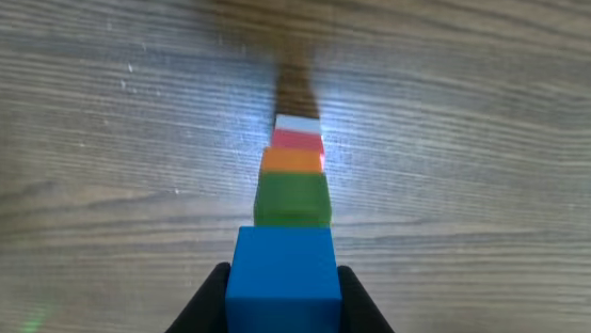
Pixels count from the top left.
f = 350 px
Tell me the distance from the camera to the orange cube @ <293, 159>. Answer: Around 139 mm.
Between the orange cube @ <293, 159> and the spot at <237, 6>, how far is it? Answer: Around 95 mm.
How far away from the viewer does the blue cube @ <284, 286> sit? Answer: Around 77 mm.
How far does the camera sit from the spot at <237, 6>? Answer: Around 182 mm.
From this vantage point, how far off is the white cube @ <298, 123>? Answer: Around 201 mm.
